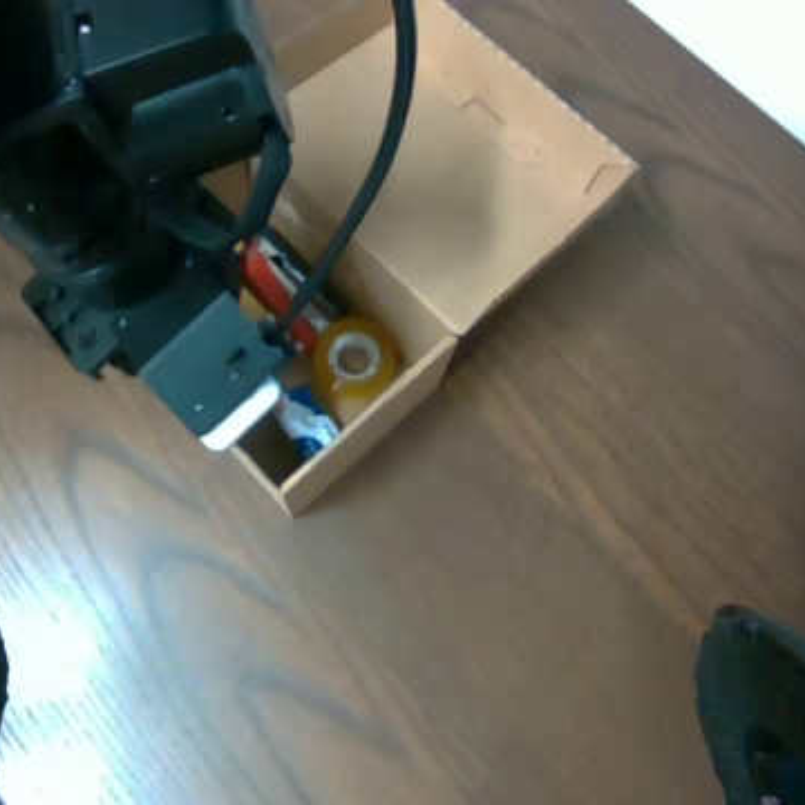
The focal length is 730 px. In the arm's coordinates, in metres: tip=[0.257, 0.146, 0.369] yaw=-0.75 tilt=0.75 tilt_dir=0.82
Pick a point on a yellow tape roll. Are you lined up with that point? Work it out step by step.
Yellow tape roll: pixel (354, 356)
Going straight down, the gripper lands at: (336, 648)
Error right in the image ~ 0.010 m
Error up in the image ~ 0.190 m
Image right, in the arm's axes = (cos(yaw), sin(yaw)) = (cos(-0.75), sin(-0.75)) = (0.732, -0.682)
Image up, in the arm's axes = (-sin(yaw), cos(yaw)) = (0.682, 0.732)
Move = error right * image right + error up * image up = 0.010 * (0.732, -0.682) + 0.190 * (0.682, 0.732) = (0.137, 0.132) m
New position = tip + move = (0.257, 0.146) + (0.137, 0.132) = (0.394, 0.278) m
Length of the move = sqrt(0.137**2 + 0.132**2) = 0.190 m
Lined up (within 0.02 m)? 0.190 >= 0.02, so no
